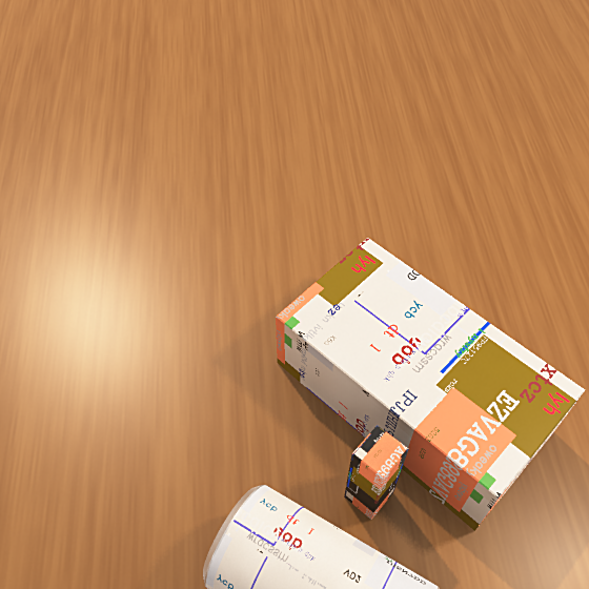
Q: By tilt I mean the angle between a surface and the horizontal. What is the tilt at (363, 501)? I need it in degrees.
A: 90
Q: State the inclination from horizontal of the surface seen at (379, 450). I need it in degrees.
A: 0
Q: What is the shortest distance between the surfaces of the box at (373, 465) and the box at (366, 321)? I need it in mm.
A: 16
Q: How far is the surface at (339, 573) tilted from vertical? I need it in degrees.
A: 83
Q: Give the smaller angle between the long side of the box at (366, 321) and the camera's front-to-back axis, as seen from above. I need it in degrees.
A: 46
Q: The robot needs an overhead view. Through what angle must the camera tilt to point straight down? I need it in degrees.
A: 35
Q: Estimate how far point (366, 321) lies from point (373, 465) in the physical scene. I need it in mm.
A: 104
